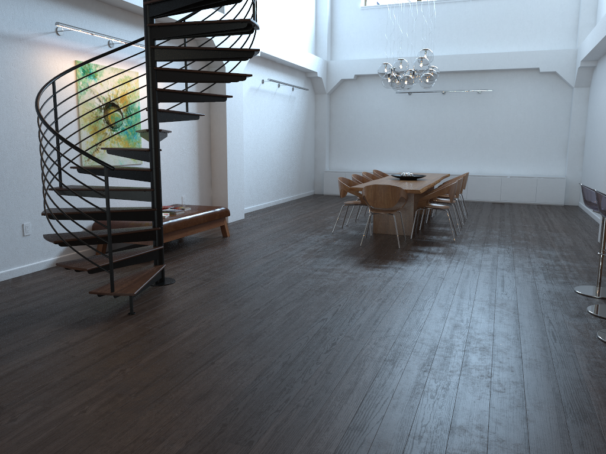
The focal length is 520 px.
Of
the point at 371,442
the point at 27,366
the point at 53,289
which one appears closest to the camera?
the point at 371,442

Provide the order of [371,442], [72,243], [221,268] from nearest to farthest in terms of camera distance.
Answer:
[371,442], [72,243], [221,268]

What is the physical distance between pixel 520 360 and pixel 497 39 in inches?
410

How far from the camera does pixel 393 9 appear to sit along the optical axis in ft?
41.5

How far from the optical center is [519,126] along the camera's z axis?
12.1 m

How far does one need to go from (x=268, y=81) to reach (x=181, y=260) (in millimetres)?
5703

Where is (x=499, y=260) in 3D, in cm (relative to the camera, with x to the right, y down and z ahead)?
(231, 40, 619)

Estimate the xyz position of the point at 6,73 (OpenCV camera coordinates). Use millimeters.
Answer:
(-2881, -1491, 5094)

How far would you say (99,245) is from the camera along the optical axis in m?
6.32

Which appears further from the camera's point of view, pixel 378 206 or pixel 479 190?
pixel 479 190

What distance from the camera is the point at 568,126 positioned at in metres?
11.7

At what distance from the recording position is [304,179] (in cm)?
1299

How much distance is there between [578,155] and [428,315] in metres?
9.06

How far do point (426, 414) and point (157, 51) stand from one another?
386cm

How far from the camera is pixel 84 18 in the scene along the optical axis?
5987mm

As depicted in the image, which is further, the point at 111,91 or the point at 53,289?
the point at 111,91

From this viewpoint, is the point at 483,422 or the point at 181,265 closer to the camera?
the point at 483,422

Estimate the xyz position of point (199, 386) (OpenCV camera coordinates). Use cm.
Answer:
(-59, 91, 300)

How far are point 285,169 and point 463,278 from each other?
7.00 m

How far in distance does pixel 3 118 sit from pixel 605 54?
980cm

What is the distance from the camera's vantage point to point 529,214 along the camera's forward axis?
10.1 meters

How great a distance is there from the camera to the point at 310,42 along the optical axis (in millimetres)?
12780

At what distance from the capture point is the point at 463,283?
520 centimetres
